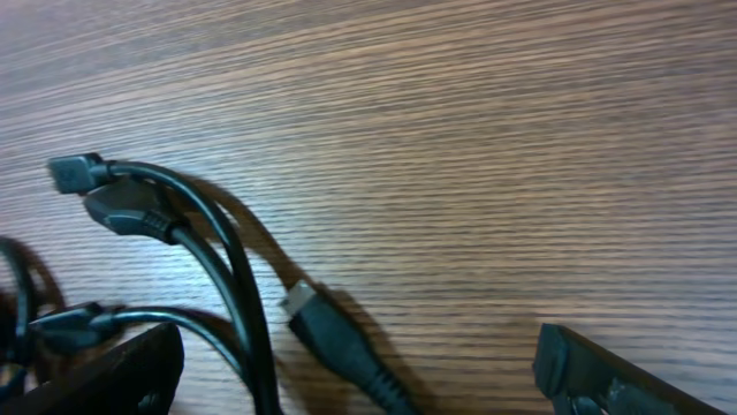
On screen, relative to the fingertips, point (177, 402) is lower.
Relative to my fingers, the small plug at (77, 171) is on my left.
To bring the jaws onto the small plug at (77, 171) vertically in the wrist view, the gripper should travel 0.023 m up.
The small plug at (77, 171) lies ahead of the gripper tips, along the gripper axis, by 0.067 m.
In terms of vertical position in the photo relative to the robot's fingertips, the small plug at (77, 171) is further up.
